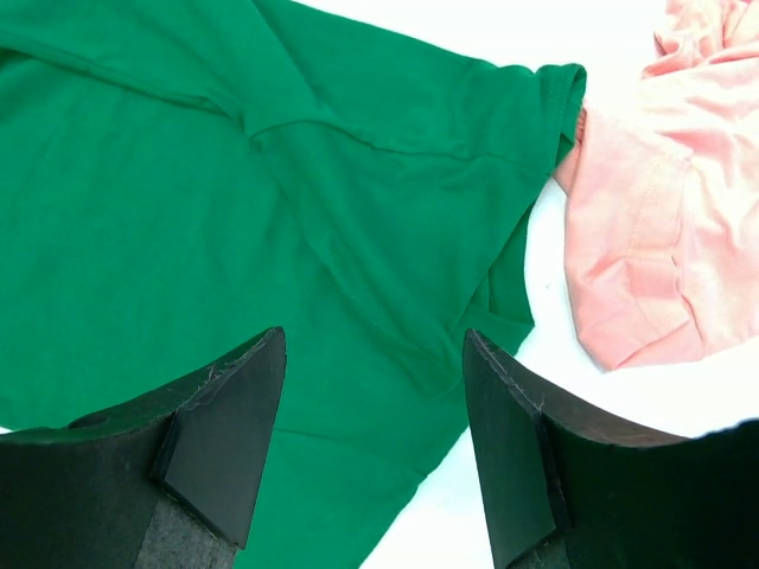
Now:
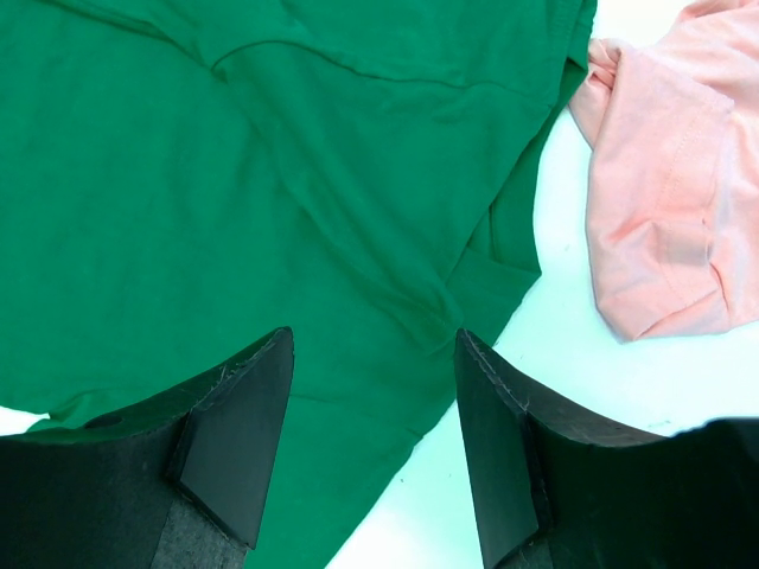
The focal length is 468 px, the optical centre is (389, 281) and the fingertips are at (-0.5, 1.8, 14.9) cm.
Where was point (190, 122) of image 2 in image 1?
[228, 187]
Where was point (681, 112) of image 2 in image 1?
[645, 160]
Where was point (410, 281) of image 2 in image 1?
[418, 333]
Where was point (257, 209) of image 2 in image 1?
[283, 265]
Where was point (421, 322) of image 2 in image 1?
[427, 370]
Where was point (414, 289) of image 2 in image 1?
[421, 340]
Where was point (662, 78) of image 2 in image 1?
[626, 132]
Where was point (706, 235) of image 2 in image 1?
[674, 270]
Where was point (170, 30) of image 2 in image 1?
[223, 103]
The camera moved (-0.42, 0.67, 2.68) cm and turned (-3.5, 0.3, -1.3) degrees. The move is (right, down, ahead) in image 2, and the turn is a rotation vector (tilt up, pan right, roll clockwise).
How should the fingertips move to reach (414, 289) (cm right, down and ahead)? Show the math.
Match in image 1: (421, 340)
Lens distortion: too large to triangulate
Depth by eye: about 26.3 cm
Right of the camera = (x - centre x) * depth / focal length = (414 - 389) * 26.3 / 468 = 1.4 cm
Down from the camera = (y - centre y) * depth / focal length = (289 - 281) * 26.3 / 468 = 0.4 cm
Offset = (right, down, depth) - fingertips = (1.4, 0.4, 26.3) - (-0.5, 1.8, 14.9) = (1.9, -1.4, 11.4) cm
Between the fingers? no
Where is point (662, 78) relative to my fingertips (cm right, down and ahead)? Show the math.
Match in image 1: (626, 132)
Lens distortion: small
With the camera's turn undone = (626, 132) rotated by (3.5, -0.3, 1.3) degrees = (632, 106)
Parallax in x = 632 - 662 = -30 px
Pixels from centre = 632 - 389 = 243 px
Depth = (focal length * move right - pixels from centre * move ahead) / parallax = (468 * (-0.42) - 243 * 2.68) / (-30) = (-196.56 - 651.24) / (-30) = -847.8 / (-30) = 28.3 cm
Right of the camera: about 16.8 cm
Down from the camera: about -12.5 cm
Offset = (right, down, depth) - fingertips = (16.8, -12.5, 28.3) - (-0.5, 1.8, 14.9) = (17.3, -14.3, 13.4) cm
Between the fingers? no
